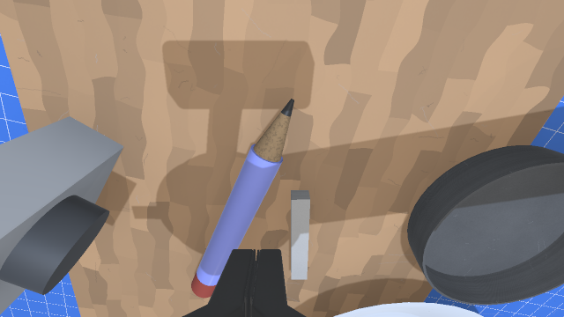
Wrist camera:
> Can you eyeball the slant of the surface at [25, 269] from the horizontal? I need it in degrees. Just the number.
17
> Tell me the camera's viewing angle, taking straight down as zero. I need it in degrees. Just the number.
27
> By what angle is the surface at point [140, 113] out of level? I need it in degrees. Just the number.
0
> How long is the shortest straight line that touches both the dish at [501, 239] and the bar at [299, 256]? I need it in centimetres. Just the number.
6
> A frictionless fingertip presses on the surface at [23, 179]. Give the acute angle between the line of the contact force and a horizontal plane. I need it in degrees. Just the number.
0
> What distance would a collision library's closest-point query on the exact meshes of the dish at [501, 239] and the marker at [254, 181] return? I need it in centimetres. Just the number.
8
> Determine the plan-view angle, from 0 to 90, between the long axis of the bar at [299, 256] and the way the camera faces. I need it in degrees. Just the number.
0
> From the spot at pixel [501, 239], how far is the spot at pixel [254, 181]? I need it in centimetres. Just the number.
16
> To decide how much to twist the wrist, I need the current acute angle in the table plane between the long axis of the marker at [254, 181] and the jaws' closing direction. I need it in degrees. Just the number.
66
